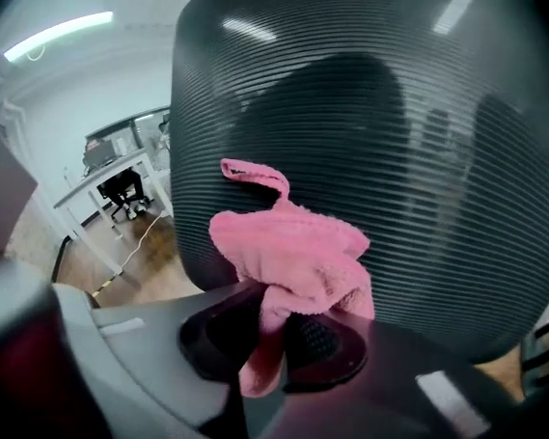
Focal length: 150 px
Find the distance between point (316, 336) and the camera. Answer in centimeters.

6.5 cm

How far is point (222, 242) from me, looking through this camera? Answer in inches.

3.6 in

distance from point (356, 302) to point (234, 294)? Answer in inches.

2.8 in

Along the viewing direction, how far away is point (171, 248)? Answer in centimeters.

104.3 cm

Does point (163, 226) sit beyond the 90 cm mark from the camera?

Yes

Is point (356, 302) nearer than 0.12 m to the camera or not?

Yes

